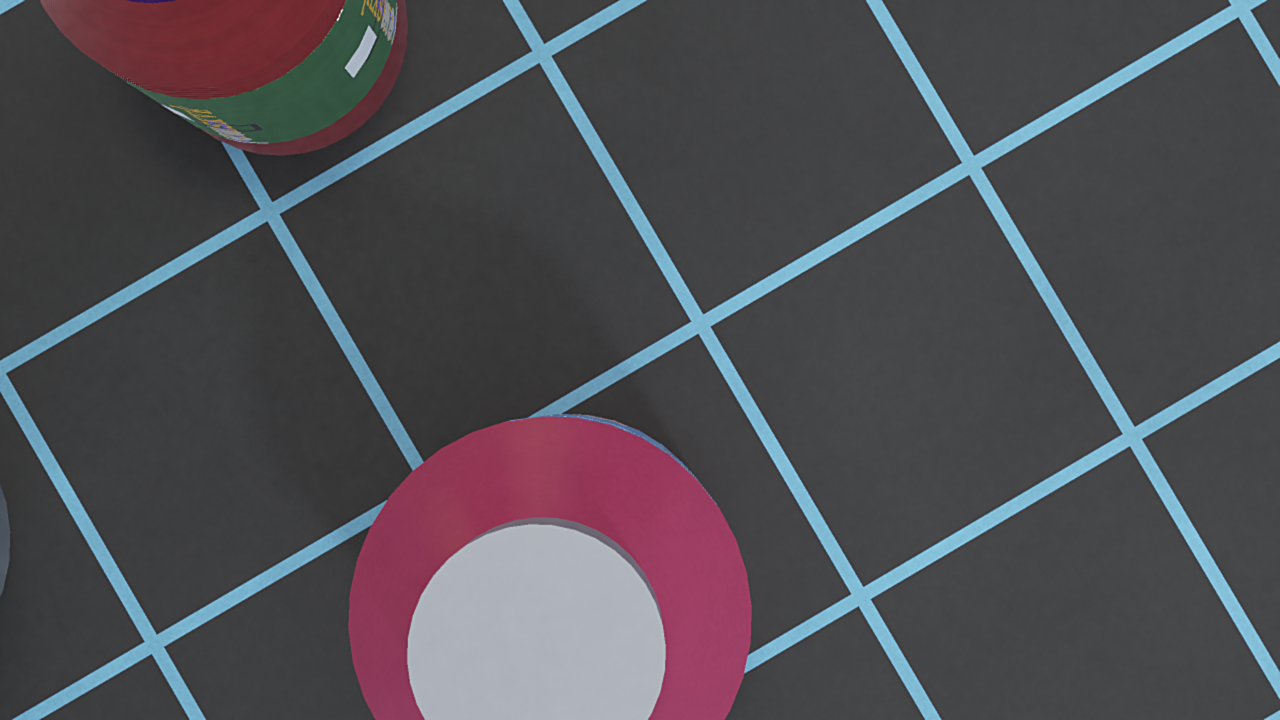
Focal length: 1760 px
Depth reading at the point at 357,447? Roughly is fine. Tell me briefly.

Looks like 32 cm.

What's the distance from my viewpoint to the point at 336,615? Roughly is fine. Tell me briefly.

Roughly 32 cm from the viewpoint.

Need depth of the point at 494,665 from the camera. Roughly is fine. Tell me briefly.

It's roughly 20 cm from the lens.

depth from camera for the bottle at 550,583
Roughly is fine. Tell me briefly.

Close to 20 cm.

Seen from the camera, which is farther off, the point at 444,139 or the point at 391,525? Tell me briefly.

The point at 444,139, by depth.

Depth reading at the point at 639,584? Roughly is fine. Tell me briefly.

Its depth is about 20 cm.

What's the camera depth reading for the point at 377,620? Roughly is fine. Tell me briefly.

I'd estimate 23 cm.

